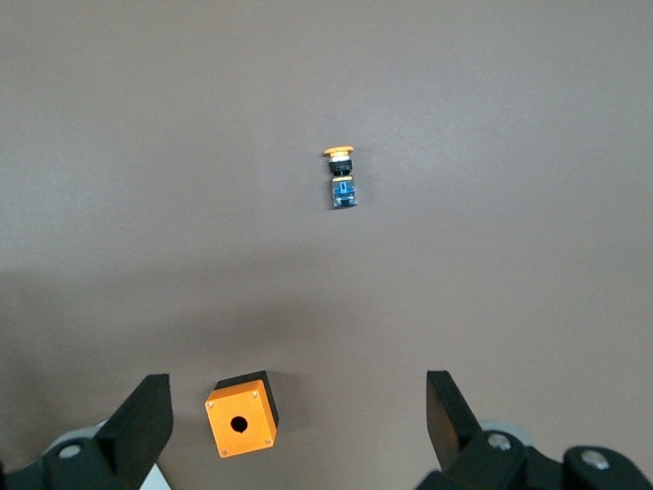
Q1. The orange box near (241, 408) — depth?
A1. 54.9 cm

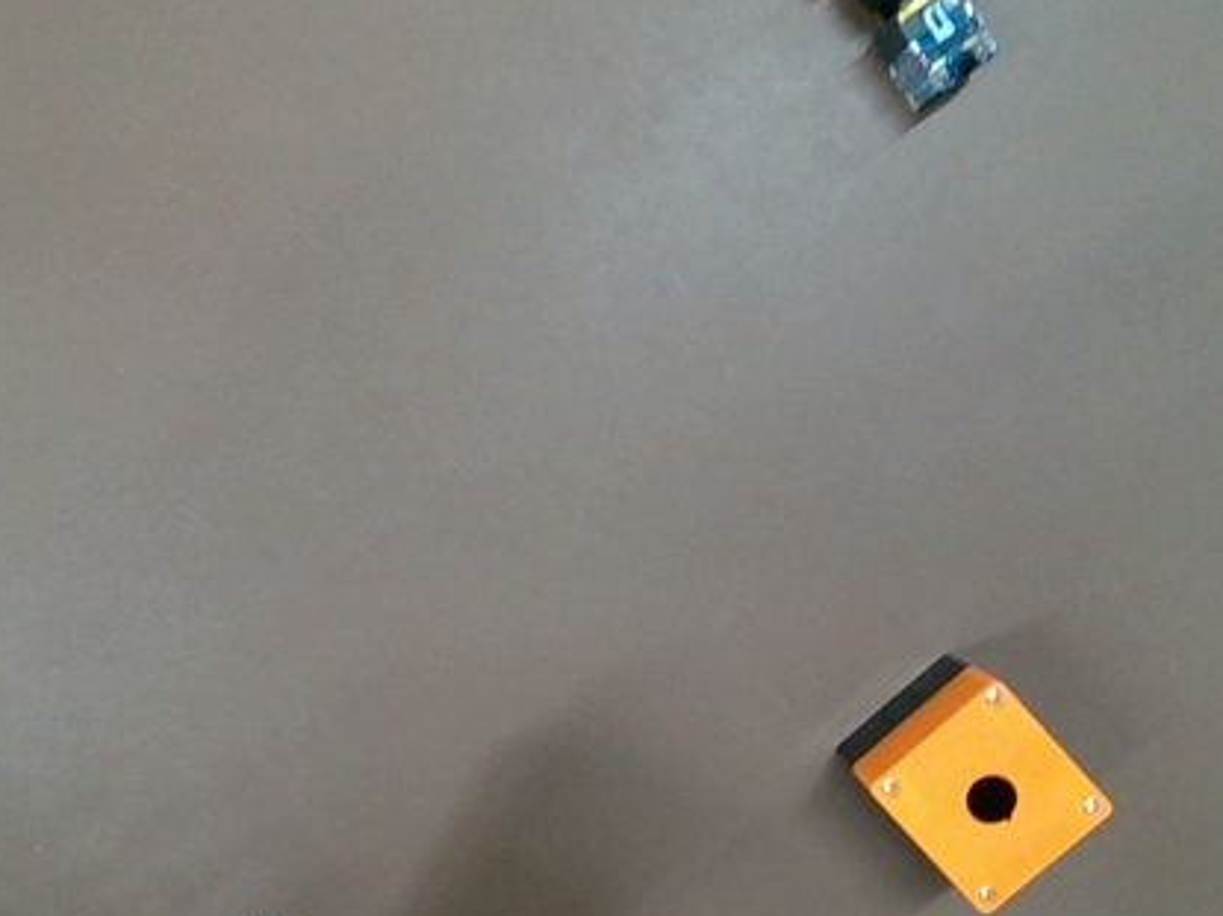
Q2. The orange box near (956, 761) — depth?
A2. 48.2 cm

